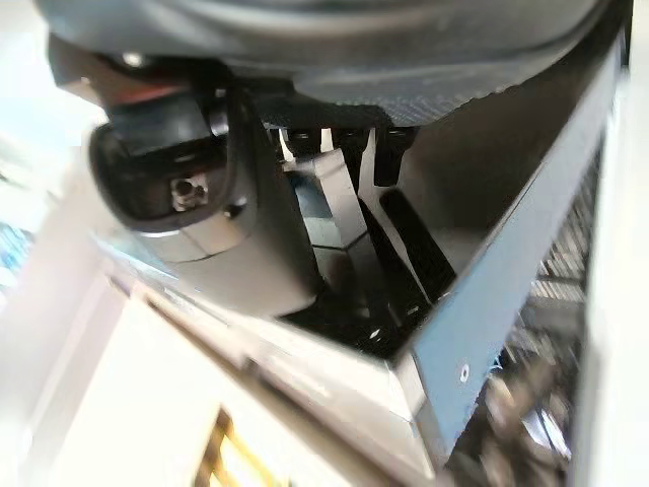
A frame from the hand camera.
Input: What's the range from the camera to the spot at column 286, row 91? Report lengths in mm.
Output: approximately 74 mm
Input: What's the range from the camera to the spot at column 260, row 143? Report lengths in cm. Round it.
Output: approximately 6 cm
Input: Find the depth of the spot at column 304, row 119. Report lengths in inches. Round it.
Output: approximately 3 in
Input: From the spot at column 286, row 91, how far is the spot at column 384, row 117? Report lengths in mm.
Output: approximately 29 mm
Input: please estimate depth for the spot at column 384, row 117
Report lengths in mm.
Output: approximately 87 mm
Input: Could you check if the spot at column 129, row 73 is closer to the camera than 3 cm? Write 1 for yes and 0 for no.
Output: 0
